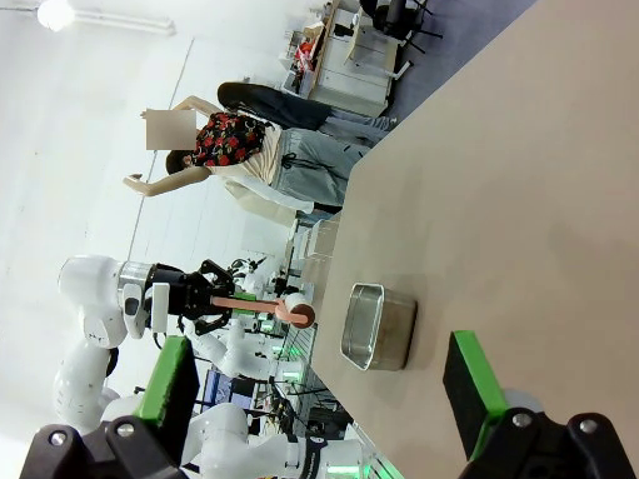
Q1. Range to pixel <405, 191> in cm?
A1. 79 centimetres.

Q2. In this image, which is closer: pixel <129, 244> or pixel <483, 257>?
A2. Pixel <483, 257>.

Q3. Distance between pixel <129, 244> and pixel <246, 13> please
Use cm.
A3. 247 centimetres.

Q4. Using depth, how far is pixel <560, 109> from pixel <405, 191> in cm?
A4. 42 centimetres.

Q5. Find the distance between pixel <560, 109> and the camera. Use cm.
A5. 39 centimetres.

Q6. depth of pixel <409, 100>
Use cm.
A6. 353 centimetres.

Q7. How far is pixel <588, 388> from where the picture was taken in cm?
A7. 28 centimetres.

Q8. What's the camera depth reading for pixel <246, 13> in cm?
A8. 387 centimetres.

